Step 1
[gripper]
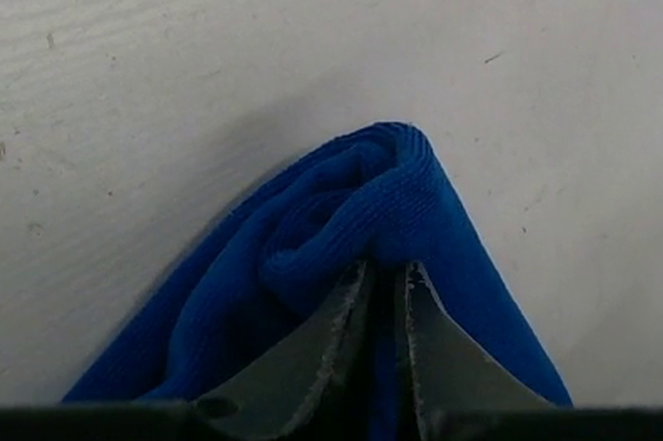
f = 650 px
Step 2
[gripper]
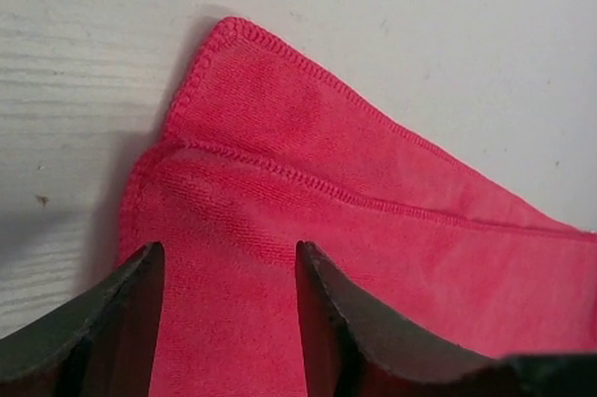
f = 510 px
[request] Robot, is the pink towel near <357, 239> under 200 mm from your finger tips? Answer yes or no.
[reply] Yes.
